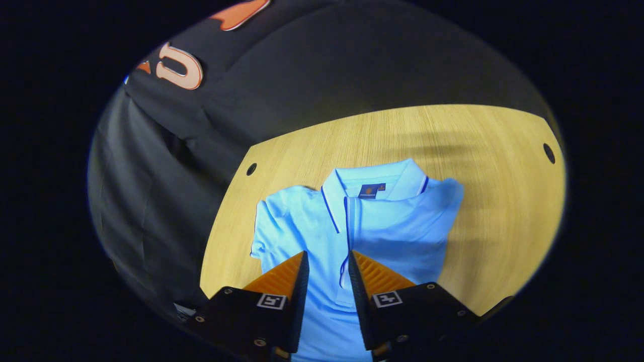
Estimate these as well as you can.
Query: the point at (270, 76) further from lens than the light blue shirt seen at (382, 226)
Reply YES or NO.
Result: YES
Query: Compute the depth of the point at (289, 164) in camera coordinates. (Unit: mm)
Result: It's about 380 millimeters away.
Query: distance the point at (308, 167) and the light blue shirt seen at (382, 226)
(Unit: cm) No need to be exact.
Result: Close to 21 centimeters.
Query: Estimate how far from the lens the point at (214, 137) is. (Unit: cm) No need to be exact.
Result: 53 centimeters, roughly.
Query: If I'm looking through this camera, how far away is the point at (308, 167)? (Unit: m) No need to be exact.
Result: Close to 0.34 meters.
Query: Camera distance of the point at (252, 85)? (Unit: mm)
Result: 278 millimeters from the camera.
